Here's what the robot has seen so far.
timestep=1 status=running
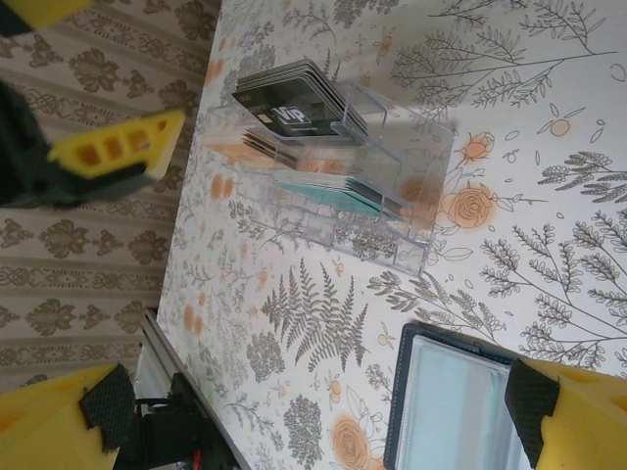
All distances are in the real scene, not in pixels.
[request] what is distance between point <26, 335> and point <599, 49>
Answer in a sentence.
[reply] The distance of point <26, 335> from point <599, 49> is about 81.9cm.
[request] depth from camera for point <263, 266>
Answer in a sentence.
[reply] Point <263, 266> sits 42.9cm from the camera.
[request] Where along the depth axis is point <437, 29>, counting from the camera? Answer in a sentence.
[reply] The estimated depth of point <437, 29> from the camera is 28.0cm.
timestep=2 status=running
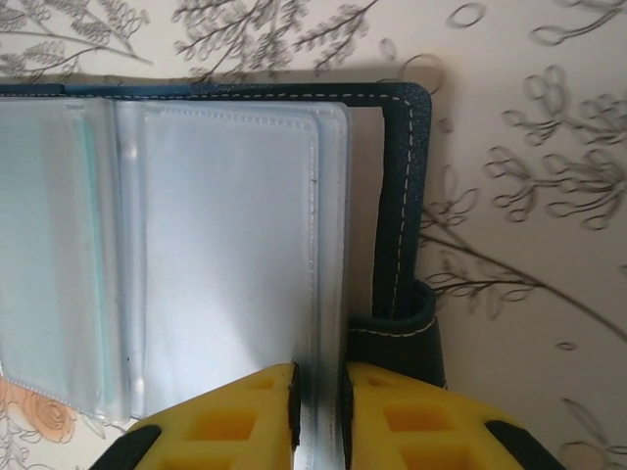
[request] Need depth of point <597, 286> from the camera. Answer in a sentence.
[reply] The range from the camera to point <597, 286> is 7.6cm.
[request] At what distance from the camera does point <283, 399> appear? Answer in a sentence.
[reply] The depth of point <283, 399> is 7.2cm.
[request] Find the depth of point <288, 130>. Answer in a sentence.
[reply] Point <288, 130> sits 8.1cm from the camera.
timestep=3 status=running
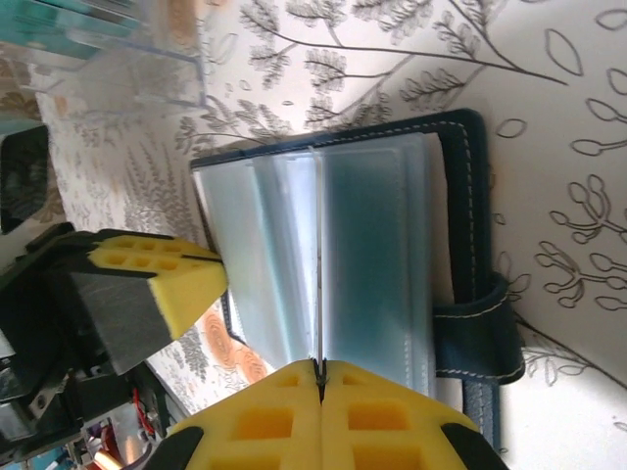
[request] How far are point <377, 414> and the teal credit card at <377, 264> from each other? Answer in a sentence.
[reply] Going straight from point <377, 414> to the teal credit card at <377, 264> covers 5.0cm.
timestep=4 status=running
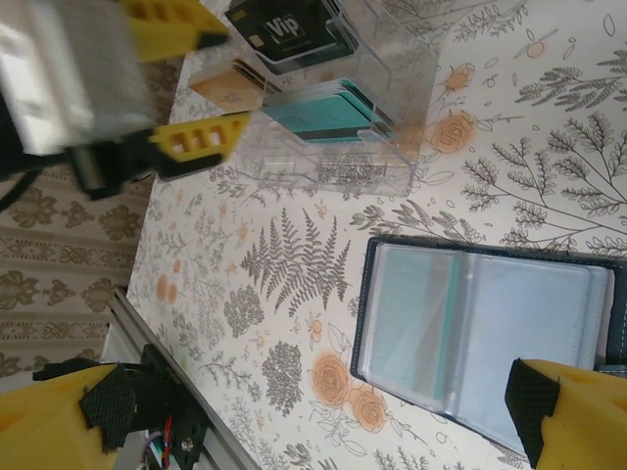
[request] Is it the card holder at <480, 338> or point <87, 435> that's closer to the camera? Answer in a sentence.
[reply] In this photo, of the card holder at <480, 338> and point <87, 435>, the one closer to the camera is point <87, 435>.
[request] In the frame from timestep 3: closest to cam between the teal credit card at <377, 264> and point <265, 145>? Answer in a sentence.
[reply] In the depth comparison of the teal credit card at <377, 264> and point <265, 145>, the closer one is the teal credit card at <377, 264>.
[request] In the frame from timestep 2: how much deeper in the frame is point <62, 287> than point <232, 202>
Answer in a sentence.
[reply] Relative to point <232, 202>, point <62, 287> is further back by 2.7cm.
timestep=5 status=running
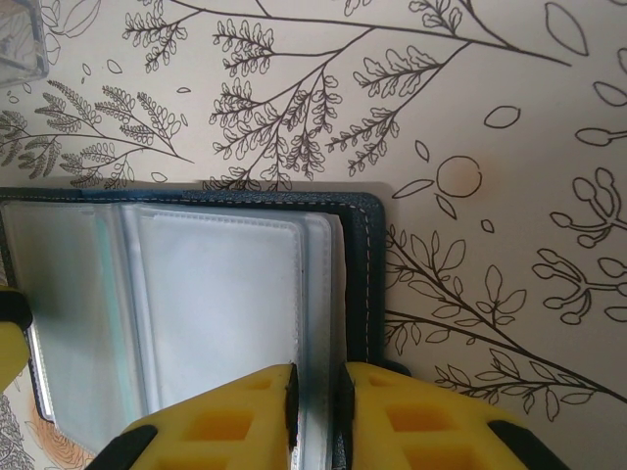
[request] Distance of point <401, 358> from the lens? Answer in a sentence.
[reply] Point <401, 358> lies at roughly 9.2cm from the camera.
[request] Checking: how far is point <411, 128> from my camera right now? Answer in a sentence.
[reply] Point <411, 128> is at a depth of 8.2cm.
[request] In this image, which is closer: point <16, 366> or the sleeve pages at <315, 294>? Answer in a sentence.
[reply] Out of point <16, 366> and the sleeve pages at <315, 294>, closest to the camera is the sleeve pages at <315, 294>.
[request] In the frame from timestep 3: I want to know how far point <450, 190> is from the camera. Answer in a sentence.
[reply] From where the picture was taken, point <450, 190> is about 9.9cm away.
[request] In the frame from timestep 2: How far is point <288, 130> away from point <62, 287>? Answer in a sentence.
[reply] The real-world distance between point <288, 130> and point <62, 287> is approximately 8.9cm.
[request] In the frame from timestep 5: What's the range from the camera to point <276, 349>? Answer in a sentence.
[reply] From the lens, point <276, 349> is about 9.8cm away.
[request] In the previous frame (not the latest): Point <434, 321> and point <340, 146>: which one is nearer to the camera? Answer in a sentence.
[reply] In the comparison between point <434, 321> and point <340, 146>, the closer to the camera is point <434, 321>.
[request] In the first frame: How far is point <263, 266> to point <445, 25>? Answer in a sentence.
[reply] Point <263, 266> and point <445, 25> are 28.7cm apart.
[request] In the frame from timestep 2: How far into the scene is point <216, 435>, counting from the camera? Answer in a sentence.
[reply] In camera coordinates, point <216, 435> has a depth of 7.1cm.
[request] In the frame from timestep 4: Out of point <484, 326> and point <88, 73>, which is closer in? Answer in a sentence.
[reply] Looking at point <484, 326> and point <88, 73>, what sits nearer the lens is point <88, 73>.
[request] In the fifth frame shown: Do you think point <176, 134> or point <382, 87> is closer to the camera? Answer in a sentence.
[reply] Between point <176, 134> and point <382, 87>, the one more in the foreground is point <382, 87>.
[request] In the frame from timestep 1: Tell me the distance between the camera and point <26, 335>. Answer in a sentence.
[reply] The distance from the camera to point <26, 335> comes out to 63.8cm.
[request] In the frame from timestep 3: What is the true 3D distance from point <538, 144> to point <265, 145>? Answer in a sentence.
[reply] The 3D distance between point <538, 144> and point <265, 145> comes to 10.5cm.
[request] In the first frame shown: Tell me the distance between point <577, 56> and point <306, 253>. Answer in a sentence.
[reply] A string stretched from point <577, 56> to point <306, 253> would measure 25.2cm.
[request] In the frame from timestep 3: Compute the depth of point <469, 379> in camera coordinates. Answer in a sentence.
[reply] Point <469, 379> appears at a camera distance of 10.2cm.
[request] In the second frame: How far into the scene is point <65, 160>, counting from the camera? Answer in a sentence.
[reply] From where the picture was taken, point <65, 160> is about 10.5cm away.
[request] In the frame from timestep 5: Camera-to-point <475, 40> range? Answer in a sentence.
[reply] The estimated depth of point <475, 40> from the camera is 7.4cm.
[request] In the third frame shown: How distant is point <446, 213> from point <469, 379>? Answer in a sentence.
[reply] The distance from point <469, 379> to point <446, 213> is 4.5cm.
